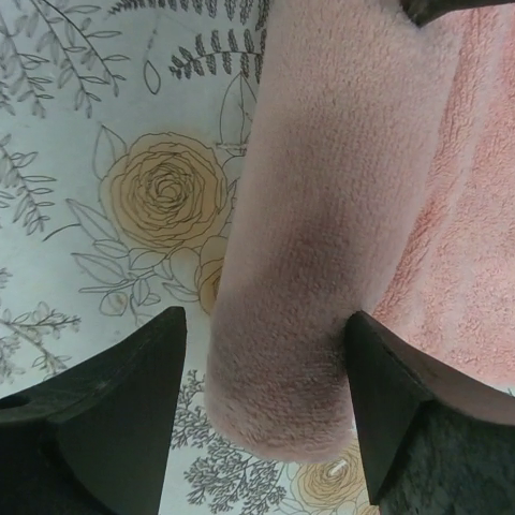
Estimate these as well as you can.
1. Estimate the straight-line distance from the gripper tips to the pink towel seen at (477, 199). In inches, please.
~3.6 in
